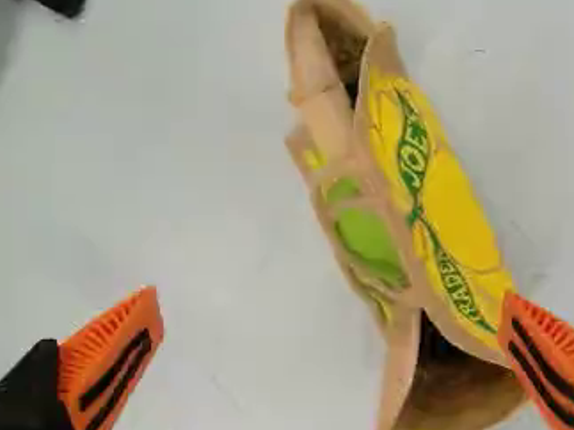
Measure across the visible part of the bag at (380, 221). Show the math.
True span ≈ 21.5 cm
Edges: (326, 235), (474, 197)
Span in the image = √((474 − 326)² + (235 − 197)²) = 153 px
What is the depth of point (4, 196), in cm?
80.4
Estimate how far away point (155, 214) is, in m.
0.76
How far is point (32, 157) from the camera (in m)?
0.79
